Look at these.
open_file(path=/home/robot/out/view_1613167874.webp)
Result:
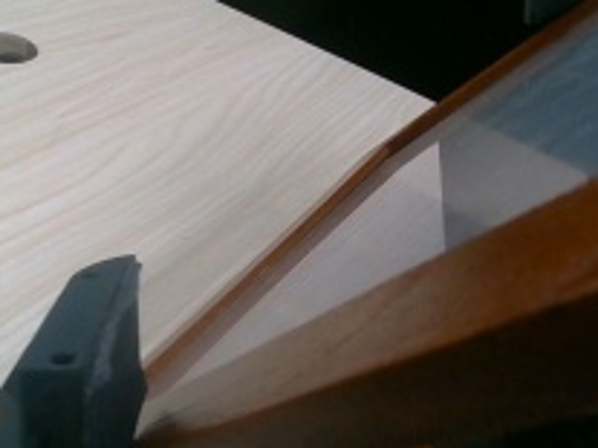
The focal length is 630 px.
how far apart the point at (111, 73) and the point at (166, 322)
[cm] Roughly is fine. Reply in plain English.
That's roughly 24cm.

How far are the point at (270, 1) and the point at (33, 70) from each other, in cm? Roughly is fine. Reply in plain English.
80cm

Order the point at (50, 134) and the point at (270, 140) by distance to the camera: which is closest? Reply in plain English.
The point at (50, 134), it seems.

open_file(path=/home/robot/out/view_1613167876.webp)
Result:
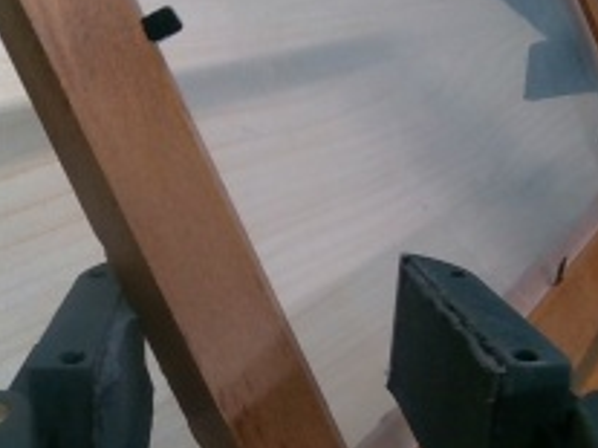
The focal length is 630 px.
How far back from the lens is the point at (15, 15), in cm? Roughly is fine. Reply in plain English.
It's 7cm away.

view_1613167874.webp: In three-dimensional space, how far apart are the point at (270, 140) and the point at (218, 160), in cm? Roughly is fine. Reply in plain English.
approx 5cm

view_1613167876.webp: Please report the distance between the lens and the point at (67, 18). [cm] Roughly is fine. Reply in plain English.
It's about 8cm away.

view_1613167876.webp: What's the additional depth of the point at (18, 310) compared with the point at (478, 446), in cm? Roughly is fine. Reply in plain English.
Depth difference is 7cm.

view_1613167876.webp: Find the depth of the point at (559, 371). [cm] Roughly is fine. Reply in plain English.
The depth is 7cm.

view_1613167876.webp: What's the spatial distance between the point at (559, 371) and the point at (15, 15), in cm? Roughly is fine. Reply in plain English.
It's about 7cm.

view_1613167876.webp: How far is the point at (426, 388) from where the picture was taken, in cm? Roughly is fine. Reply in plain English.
9cm from the camera.

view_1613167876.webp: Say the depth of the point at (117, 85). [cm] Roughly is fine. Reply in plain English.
About 8cm.

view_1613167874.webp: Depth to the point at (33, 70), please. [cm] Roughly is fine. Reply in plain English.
42cm from the camera.

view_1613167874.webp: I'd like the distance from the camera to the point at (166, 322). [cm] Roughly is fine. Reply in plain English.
I'd estimate 28cm.

